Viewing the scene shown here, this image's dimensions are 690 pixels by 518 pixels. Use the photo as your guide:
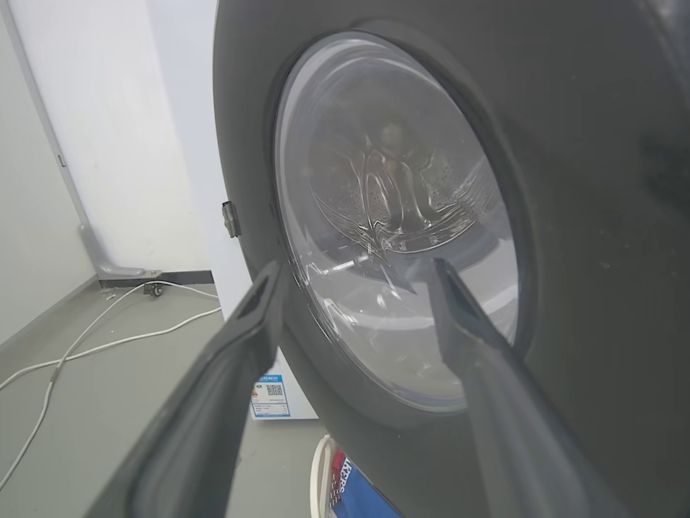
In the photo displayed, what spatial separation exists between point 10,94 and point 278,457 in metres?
1.15

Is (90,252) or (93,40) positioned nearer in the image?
(93,40)

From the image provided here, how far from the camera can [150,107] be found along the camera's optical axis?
1007 mm

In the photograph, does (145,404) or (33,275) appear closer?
(145,404)

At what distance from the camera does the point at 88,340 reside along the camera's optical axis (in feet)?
3.43

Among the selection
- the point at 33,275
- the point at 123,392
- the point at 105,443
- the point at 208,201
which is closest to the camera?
the point at 208,201

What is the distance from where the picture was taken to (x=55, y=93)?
100.7 cm

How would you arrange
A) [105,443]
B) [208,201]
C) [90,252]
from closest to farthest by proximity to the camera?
1. [208,201]
2. [105,443]
3. [90,252]

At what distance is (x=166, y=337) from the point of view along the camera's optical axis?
103.1 cm

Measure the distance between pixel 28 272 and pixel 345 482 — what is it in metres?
1.08

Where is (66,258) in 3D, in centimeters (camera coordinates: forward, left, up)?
(113.9, 88.2, 0.2)

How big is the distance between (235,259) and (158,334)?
26.44 inches

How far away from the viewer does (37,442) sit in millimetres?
744

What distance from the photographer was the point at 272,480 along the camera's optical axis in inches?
24.40

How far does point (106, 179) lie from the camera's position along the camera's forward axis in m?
1.12

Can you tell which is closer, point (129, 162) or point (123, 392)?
point (123, 392)

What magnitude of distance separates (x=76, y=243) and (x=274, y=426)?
37.52 inches

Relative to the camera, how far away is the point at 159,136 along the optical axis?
1043mm

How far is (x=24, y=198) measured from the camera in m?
0.99

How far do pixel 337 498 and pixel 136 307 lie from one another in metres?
0.99

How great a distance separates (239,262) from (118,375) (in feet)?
2.05

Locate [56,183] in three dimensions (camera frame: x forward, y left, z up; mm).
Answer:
(1095, 887, 231)

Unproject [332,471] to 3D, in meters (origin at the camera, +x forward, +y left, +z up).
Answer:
(0.493, 0.017, -0.293)
